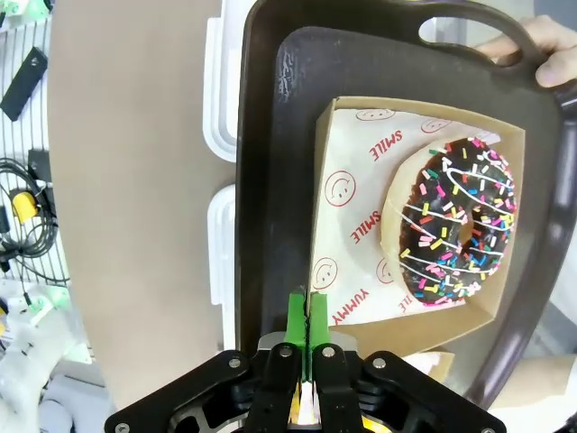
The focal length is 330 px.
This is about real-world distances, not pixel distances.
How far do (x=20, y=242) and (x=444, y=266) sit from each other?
2.649 ft

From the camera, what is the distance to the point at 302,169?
18.1cm

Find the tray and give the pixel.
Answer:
[271, 180]

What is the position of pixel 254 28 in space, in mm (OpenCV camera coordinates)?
(-16, -88, 128)

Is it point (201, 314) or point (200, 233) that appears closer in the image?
point (200, 233)

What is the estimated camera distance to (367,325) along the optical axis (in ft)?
0.573

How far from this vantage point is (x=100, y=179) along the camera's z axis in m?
0.408

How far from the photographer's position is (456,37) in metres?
0.344

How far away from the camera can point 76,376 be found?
5.807 feet

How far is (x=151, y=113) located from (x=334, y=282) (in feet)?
1.140

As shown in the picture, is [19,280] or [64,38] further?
[19,280]

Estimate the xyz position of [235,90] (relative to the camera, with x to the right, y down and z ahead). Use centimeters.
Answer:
(-6.6, -16.5, 37.8)

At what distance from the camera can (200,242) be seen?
0.455 metres

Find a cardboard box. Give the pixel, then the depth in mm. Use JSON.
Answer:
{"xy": [361, 180], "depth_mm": 151}

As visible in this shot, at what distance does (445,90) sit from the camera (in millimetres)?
168

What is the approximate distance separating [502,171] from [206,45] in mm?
341

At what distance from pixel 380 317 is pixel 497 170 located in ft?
0.335

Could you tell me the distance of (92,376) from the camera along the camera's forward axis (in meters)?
1.779

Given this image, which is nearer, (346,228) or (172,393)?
(172,393)
